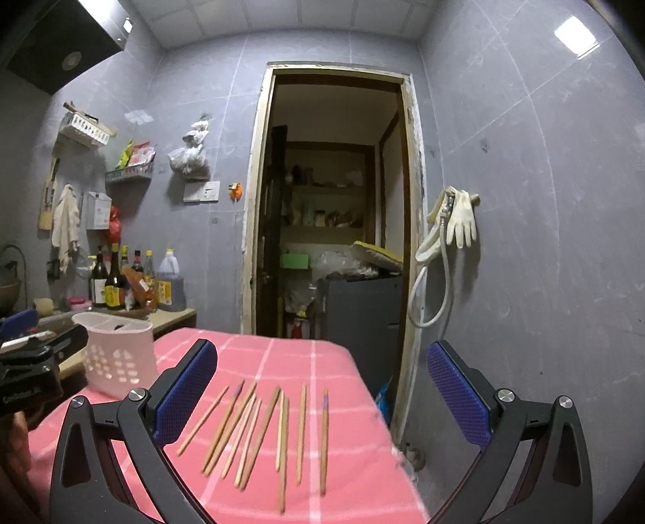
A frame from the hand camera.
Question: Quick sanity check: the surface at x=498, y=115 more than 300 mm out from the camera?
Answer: Yes.

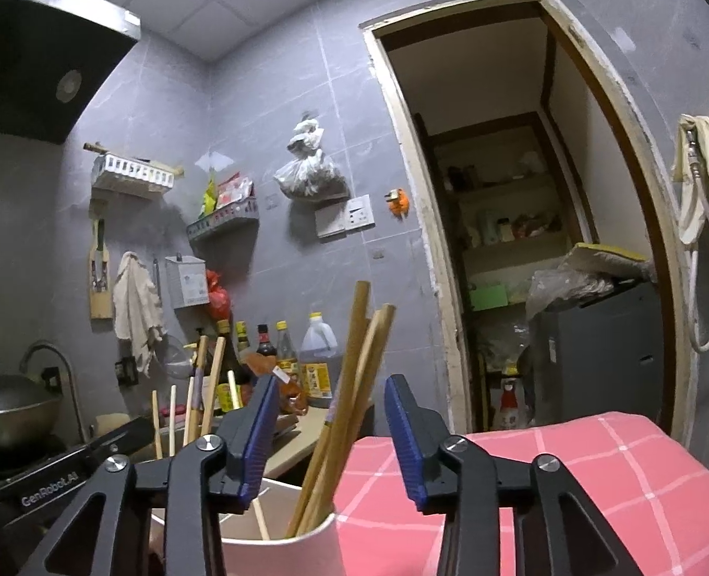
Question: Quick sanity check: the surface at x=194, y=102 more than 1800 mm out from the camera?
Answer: No.

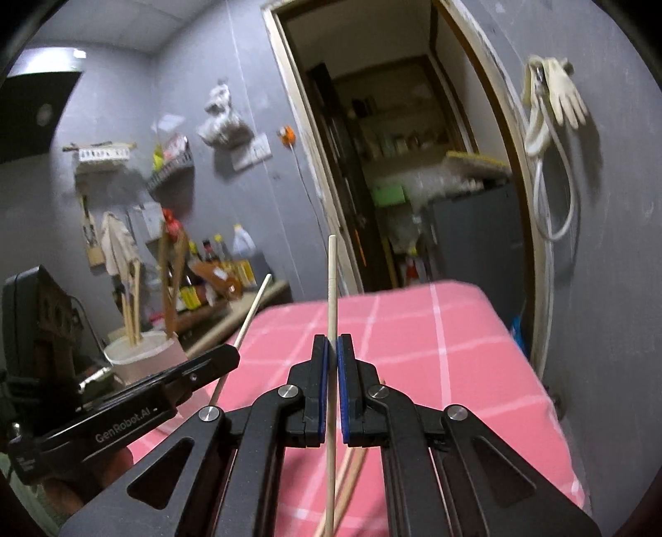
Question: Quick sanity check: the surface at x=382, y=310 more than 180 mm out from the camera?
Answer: Yes.

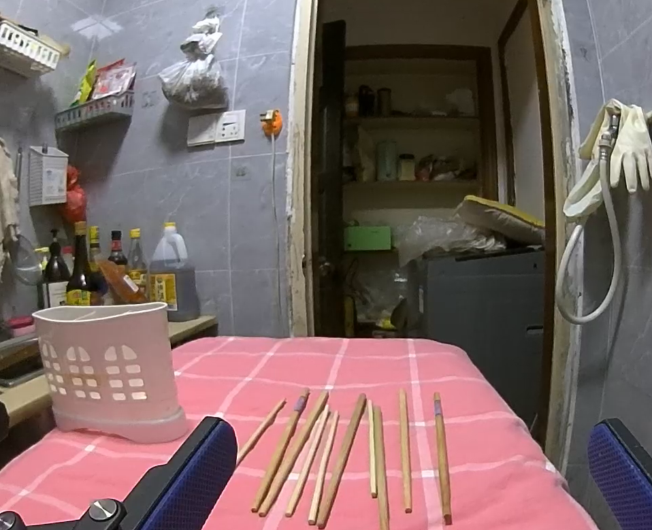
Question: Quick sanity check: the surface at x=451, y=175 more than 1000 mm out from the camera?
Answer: Yes.

